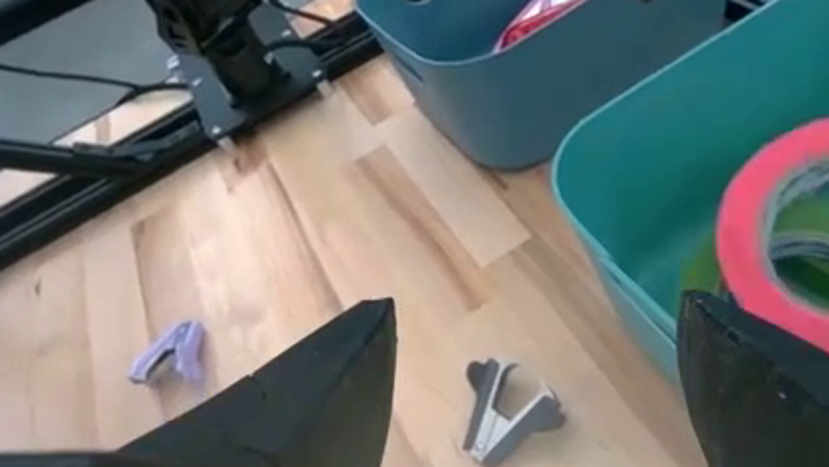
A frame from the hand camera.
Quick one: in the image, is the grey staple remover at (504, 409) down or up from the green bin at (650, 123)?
Down.

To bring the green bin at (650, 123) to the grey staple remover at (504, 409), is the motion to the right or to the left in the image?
Left.

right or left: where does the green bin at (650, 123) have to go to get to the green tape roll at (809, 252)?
Right.

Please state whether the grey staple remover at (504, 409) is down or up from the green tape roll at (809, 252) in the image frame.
Down.

